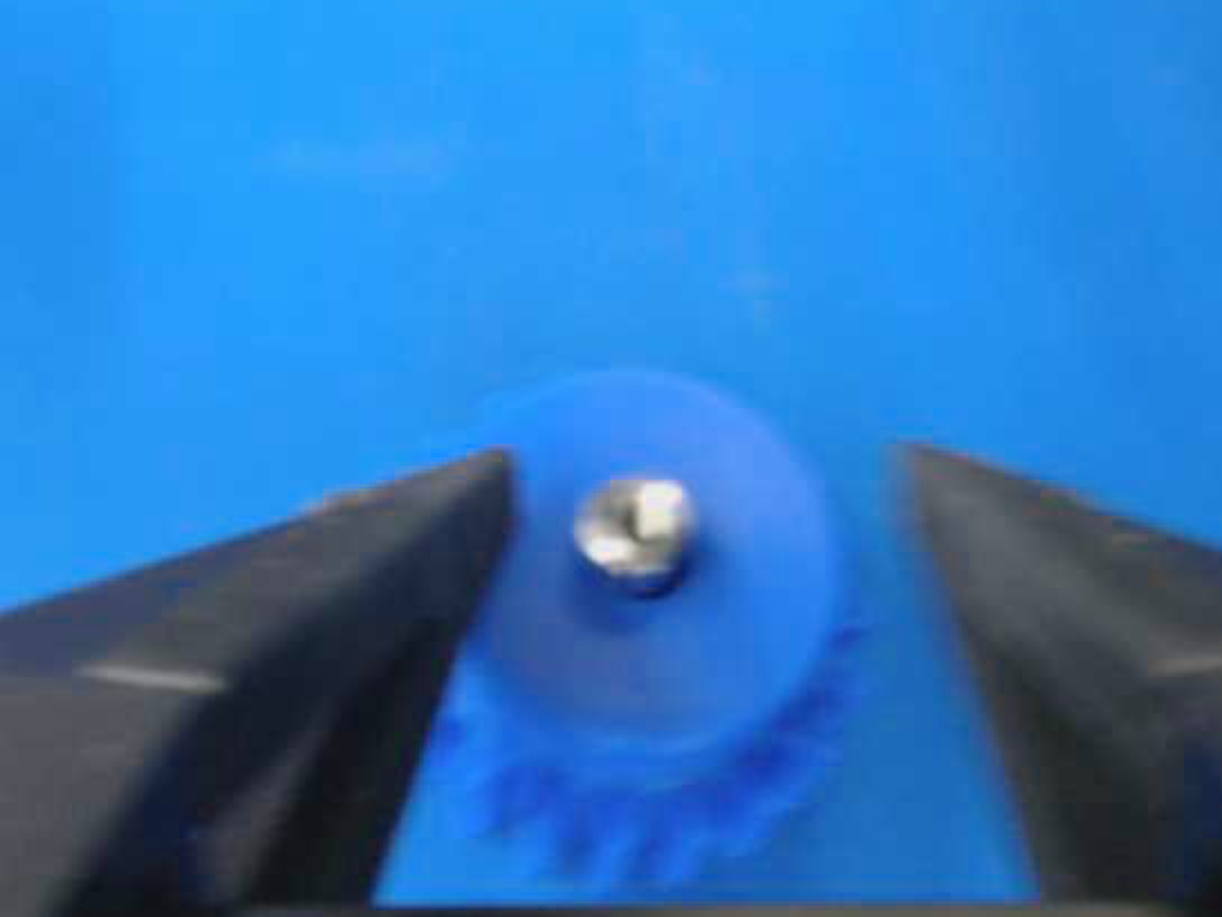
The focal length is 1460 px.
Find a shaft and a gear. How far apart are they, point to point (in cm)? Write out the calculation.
Shaft: pixel (635, 525), depth ≈ 16.2 cm
Gear: pixel (651, 613), depth ≈ 16.5 cm
Offset in the image plane ≈ 1.0 cm
Depth offset = 16.5 - 16.2 = 0.3 cm
Total distance = sqrt(offset in the image plane^2 + depth offset^2) = sqrt(1.0^2 + 0.3^2) = 1.0 cm
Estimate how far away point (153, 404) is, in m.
0.219
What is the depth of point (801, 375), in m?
0.236
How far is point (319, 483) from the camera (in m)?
0.217
